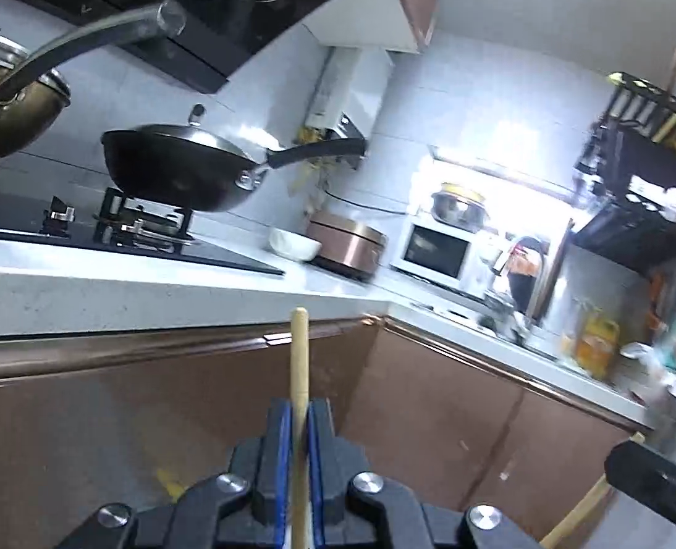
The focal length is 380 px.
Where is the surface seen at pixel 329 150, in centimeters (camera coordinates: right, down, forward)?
(-1.0, -19.2, 56.8)

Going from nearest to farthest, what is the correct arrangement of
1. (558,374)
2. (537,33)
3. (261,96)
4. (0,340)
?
1. (0,340)
2. (558,374)
3. (261,96)
4. (537,33)

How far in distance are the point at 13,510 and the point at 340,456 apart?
1.072ft

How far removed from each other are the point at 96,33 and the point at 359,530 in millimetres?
309

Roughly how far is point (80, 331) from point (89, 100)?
690 mm

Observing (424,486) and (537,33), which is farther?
(537,33)

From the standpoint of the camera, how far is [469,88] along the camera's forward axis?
159.1 cm

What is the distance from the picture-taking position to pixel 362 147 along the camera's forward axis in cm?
55.8

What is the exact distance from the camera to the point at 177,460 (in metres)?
0.393

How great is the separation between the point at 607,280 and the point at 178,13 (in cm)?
167.5

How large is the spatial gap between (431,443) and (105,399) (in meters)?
0.934

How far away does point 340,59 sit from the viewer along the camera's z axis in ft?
4.413

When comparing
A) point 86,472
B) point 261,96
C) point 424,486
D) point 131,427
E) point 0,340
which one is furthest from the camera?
point 261,96

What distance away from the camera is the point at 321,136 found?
4.506ft

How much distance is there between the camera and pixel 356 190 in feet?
5.625

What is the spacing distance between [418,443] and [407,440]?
33 millimetres

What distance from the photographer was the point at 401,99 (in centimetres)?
169.7

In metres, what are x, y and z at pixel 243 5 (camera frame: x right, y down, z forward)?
(-0.195, -0.624, 0.689)

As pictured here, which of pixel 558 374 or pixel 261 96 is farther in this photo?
pixel 261 96

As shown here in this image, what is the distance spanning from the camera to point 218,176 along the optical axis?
573 mm

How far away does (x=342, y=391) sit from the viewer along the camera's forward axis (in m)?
0.954

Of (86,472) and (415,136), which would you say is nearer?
(86,472)

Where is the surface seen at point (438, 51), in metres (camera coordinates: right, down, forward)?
(0.534, -1.143, 1.653)
